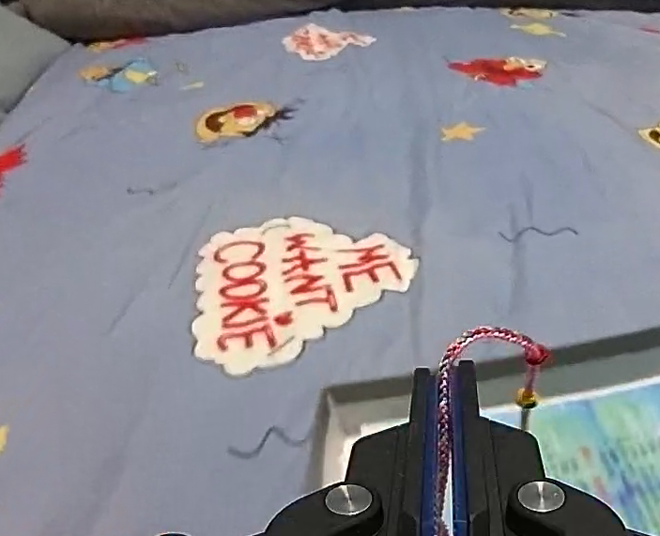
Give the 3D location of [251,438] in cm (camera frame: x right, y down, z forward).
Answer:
(-4.3, 8.7, 28.8)

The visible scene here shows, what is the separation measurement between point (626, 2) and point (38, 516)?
1.23 m

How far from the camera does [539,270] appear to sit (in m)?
0.37

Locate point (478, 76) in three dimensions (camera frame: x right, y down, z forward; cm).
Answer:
(18.4, -24.5, 69.2)

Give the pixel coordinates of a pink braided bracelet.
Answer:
[452,354]

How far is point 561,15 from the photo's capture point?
95.4cm

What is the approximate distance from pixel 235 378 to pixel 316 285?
0.297 feet

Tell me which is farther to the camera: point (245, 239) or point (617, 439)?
point (245, 239)

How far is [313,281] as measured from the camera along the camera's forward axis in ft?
1.27

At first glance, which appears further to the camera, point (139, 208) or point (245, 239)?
point (139, 208)

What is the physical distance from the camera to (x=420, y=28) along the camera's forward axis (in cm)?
89.6

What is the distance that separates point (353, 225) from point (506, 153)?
17.9cm

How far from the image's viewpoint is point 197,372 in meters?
0.33

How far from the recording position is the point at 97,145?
1.999 ft

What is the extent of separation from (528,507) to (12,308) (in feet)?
1.34

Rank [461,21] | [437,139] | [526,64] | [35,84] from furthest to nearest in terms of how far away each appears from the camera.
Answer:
[461,21], [35,84], [526,64], [437,139]

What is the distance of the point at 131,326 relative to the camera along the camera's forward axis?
0.37 meters

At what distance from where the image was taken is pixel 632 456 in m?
0.24
